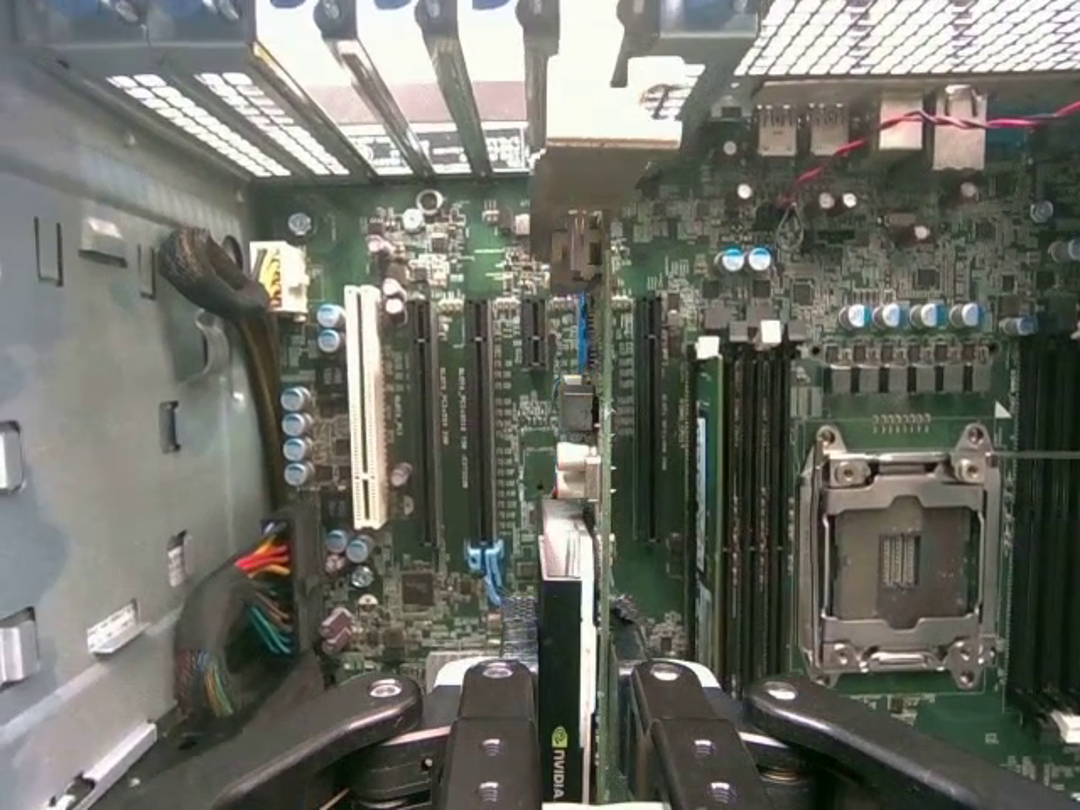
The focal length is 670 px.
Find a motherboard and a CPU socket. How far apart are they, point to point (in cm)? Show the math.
Motherboard: at (822, 350), depth ≈ 24.4 cm
CPU socket: at (898, 527), depth ≈ 24.7 cm
Offset in the image plane ≈ 7.3 cm
Depth offset = 24.7 − 24.4 = 0.3 cm
Total distance = √(offset in the image plane² + depth offset²) = √(7.3² + 0.3²) = 7.3 cm
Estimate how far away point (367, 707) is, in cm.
9.4
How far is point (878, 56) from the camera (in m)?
0.189
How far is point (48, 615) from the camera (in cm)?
14.0
